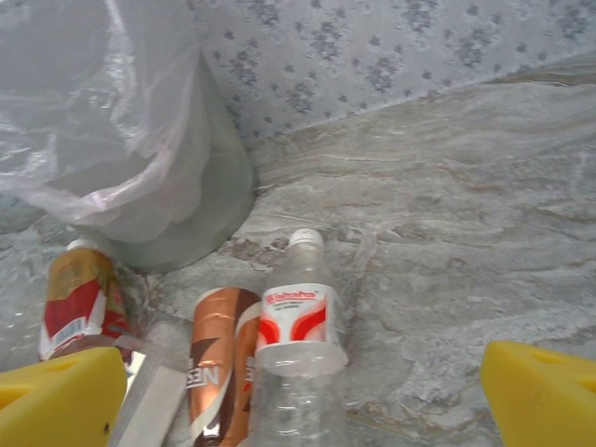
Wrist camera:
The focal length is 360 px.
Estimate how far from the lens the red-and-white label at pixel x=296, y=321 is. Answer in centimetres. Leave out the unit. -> 26
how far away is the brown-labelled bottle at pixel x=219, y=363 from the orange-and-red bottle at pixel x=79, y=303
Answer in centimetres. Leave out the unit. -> 18
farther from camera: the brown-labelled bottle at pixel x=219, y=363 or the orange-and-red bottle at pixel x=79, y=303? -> orange-and-red bottle
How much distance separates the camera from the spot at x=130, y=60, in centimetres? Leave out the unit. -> 24
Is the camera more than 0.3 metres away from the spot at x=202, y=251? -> Yes.
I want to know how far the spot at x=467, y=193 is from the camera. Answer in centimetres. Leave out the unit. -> 35
